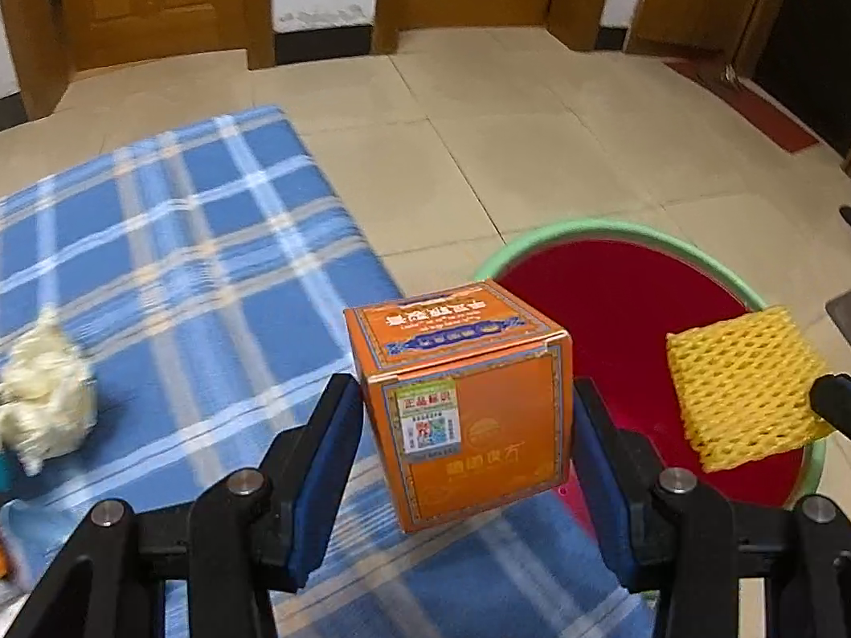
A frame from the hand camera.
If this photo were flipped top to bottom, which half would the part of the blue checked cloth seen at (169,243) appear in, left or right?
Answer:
Left
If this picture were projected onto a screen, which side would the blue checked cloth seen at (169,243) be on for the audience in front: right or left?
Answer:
Left
